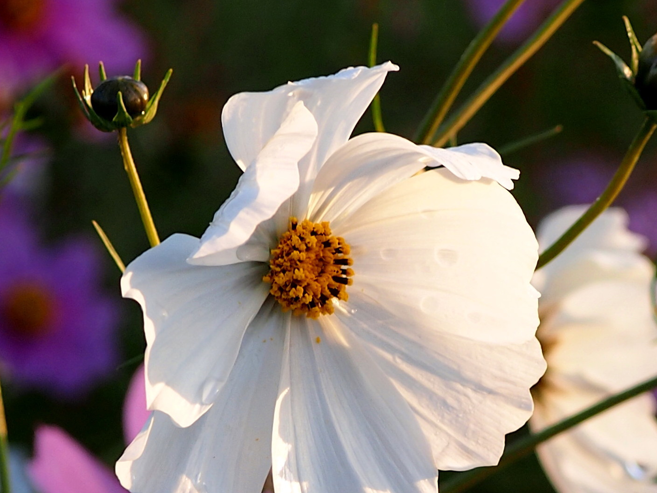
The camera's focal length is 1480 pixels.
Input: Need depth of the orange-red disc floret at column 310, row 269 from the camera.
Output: Roughly 22.0 cm.
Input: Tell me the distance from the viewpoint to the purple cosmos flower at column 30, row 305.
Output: Roughly 49.3 cm.
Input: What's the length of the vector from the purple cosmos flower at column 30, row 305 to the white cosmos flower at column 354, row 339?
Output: Roughly 28.7 cm.
